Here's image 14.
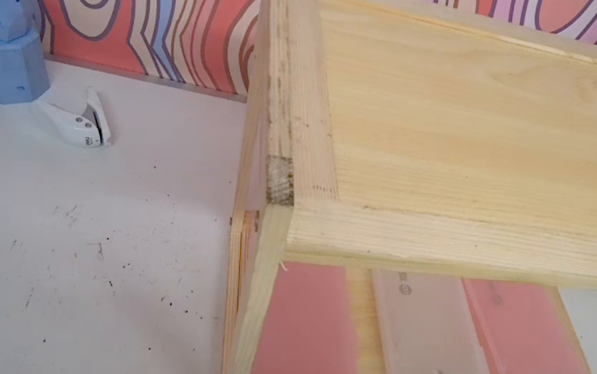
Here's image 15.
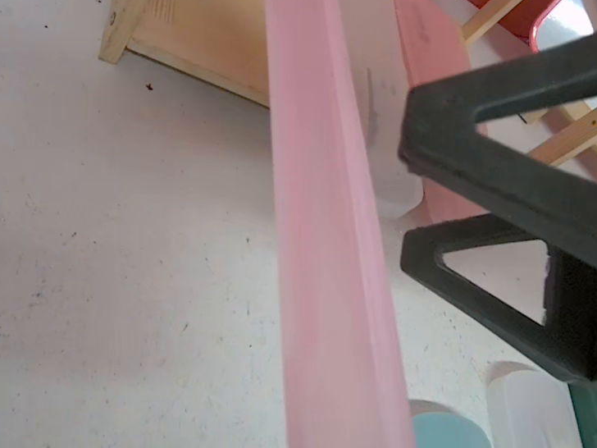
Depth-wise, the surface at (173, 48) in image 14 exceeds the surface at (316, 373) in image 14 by 24.2 centimetres.
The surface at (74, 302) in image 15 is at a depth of 25.2 centimetres.
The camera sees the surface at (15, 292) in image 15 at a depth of 24.1 centimetres.
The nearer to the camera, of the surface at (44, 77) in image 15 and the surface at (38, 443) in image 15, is the surface at (38, 443) in image 15.
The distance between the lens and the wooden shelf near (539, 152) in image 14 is 21.9 centimetres.
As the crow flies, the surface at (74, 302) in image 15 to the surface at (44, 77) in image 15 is 10.7 centimetres.
